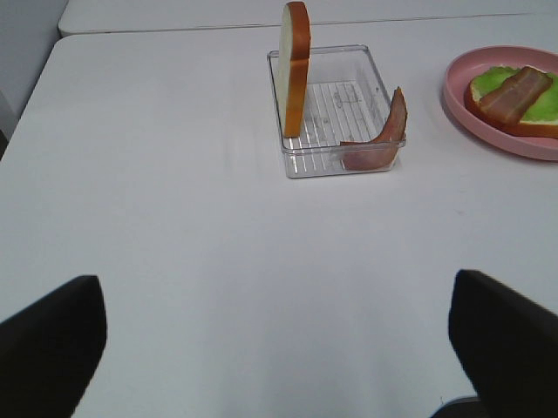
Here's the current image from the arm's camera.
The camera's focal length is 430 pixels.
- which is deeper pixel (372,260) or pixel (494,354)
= pixel (372,260)
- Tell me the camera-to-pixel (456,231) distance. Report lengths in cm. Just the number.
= 44.0
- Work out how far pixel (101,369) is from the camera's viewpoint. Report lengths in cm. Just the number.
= 35.2
